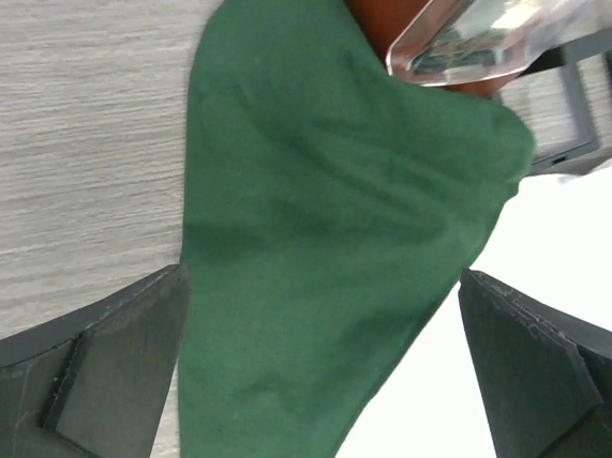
* **lens-to-point (101, 111) distance (meters):** 0.263
* **point (232, 290) distance from lens (meters):** 0.272
* **closer: point (554, 37) or point (272, 418):** point (554, 37)
* **dist point (554, 37) to point (272, 418) (meters):** 0.254
* **camera-to-point (178, 321) distance (meters):** 0.143
* **depth of point (138, 168) (meters):** 0.267
* **point (232, 290) to point (138, 168) dist (meters):** 0.087
* **measured depth of point (63, 416) (meters):** 0.083
